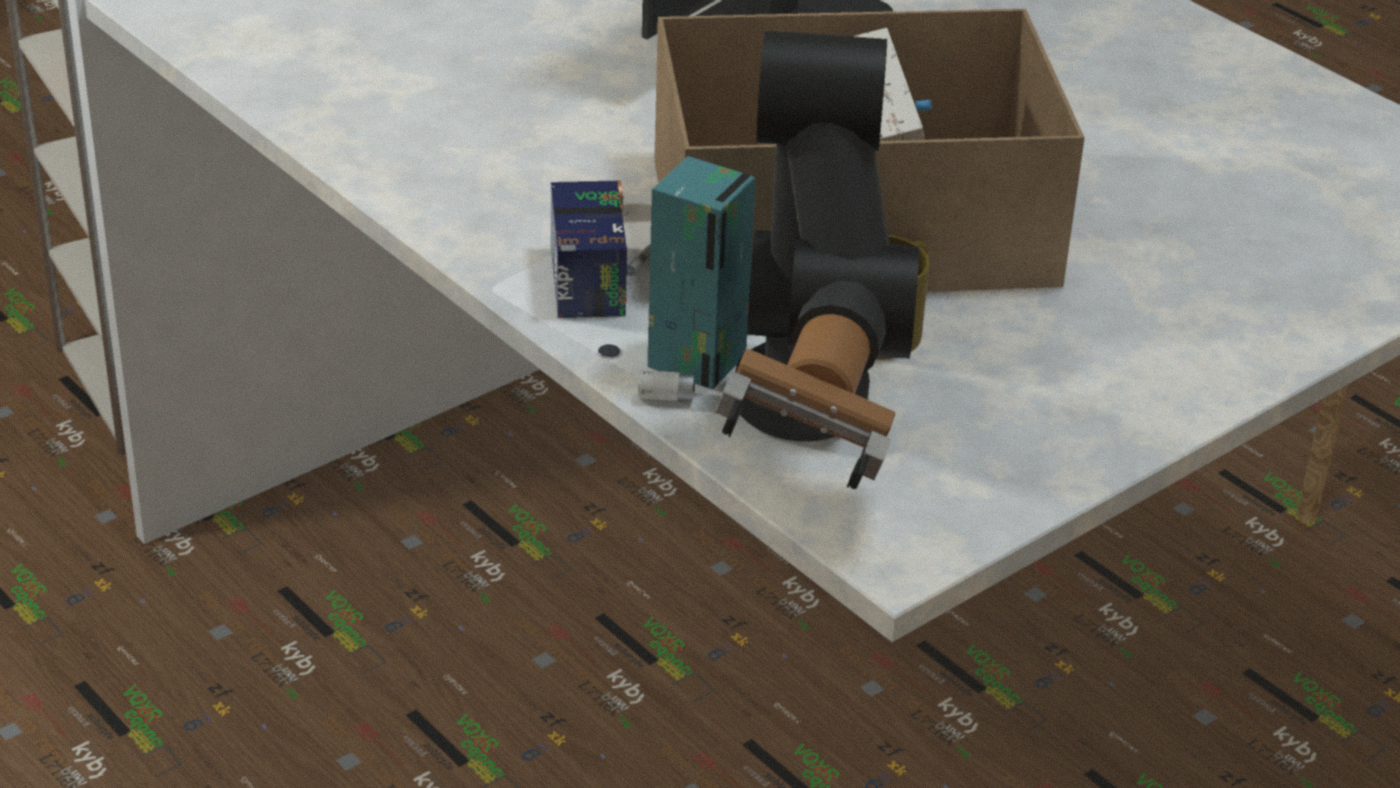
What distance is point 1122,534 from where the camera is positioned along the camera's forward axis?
136.40 inches

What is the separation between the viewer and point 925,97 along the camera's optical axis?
263.0cm

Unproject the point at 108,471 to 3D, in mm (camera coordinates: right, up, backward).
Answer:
(-824, -108, -3503)

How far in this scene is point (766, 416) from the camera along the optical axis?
225.3 cm

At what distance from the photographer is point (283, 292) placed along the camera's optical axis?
10.911 ft

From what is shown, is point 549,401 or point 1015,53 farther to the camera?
point 549,401

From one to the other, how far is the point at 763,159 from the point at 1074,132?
0.302 m

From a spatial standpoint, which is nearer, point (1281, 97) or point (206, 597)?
point (1281, 97)

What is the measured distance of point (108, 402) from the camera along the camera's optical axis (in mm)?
3618

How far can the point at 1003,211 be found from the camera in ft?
7.929

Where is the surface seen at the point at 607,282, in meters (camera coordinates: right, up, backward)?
(-0.088, 0.106, -2.386)

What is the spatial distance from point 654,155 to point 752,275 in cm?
48.3

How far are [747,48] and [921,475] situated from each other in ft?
1.857

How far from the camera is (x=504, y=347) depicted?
12.003 feet

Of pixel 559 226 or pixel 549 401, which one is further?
pixel 549 401

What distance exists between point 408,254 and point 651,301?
12.90 inches

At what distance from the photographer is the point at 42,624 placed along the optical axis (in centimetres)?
324.5
